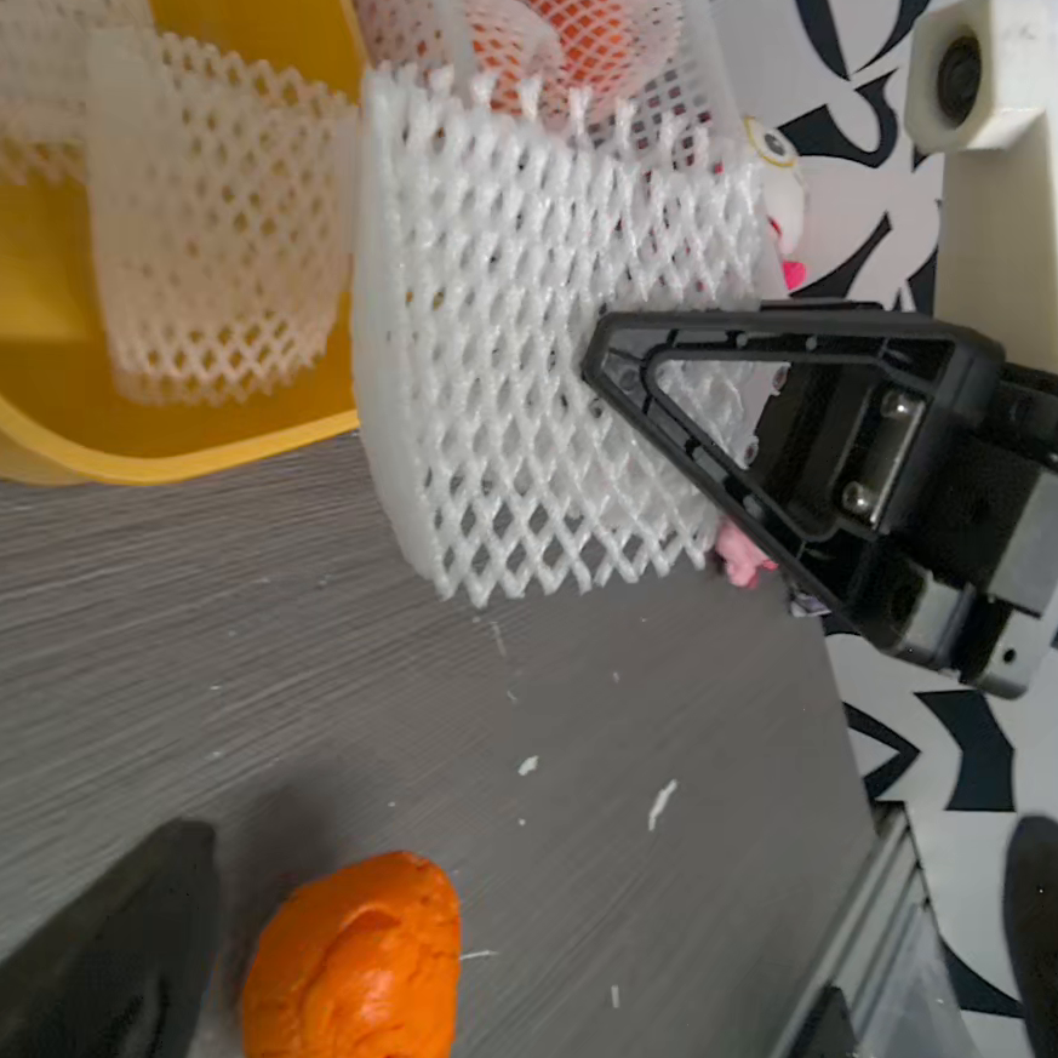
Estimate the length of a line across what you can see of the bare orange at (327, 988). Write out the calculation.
True size ≈ 6.3 cm
Edges: (240, 988), (457, 988)
Apparent size = 457 - 240 = 217 px
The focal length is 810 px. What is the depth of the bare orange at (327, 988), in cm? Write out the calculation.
Depth = focal length · true size / apparent size = 810 · 6.3 / 217 = 23.5 cm
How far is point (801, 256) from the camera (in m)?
0.739
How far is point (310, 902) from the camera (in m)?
0.244
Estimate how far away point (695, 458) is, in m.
0.178
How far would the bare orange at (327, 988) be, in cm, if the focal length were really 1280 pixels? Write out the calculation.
Depth = focal length · true size / apparent size = 1280 · 6.3 / 217 = 37.2 cm
